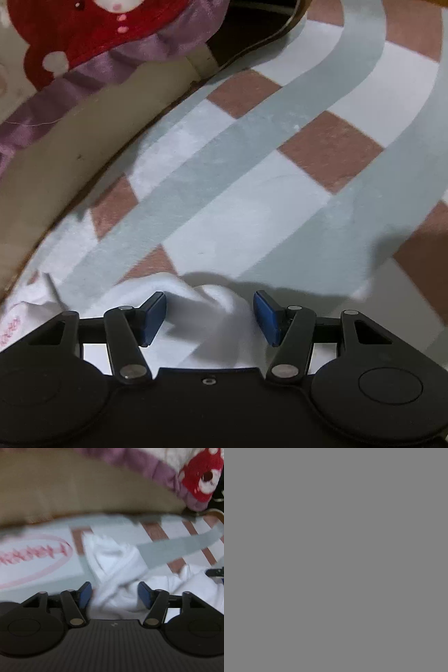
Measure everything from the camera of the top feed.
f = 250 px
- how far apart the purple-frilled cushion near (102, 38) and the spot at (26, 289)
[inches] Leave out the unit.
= 14.5
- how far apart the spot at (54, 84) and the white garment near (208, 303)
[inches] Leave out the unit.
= 10.5
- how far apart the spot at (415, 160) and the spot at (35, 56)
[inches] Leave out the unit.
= 14.3
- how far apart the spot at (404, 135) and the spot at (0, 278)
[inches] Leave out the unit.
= 23.7
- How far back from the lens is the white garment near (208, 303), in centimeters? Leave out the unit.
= 14.8
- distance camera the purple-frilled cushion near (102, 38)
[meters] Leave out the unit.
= 0.187
